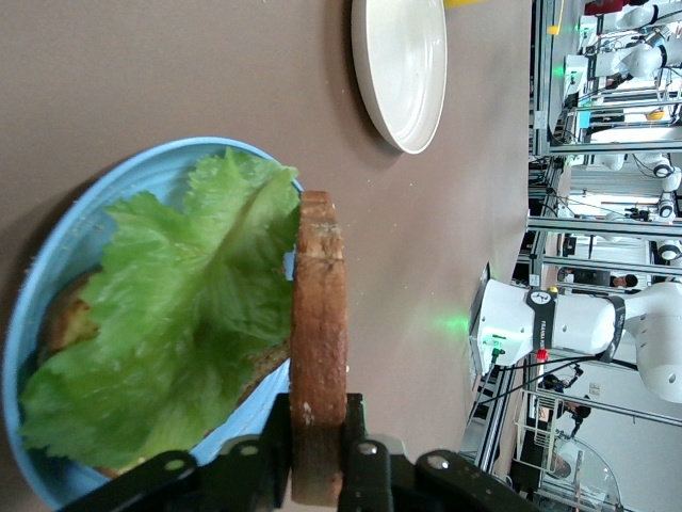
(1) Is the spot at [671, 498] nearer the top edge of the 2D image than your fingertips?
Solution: no
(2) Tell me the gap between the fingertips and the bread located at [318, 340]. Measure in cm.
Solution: 5.2
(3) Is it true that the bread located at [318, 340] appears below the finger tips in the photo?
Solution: no
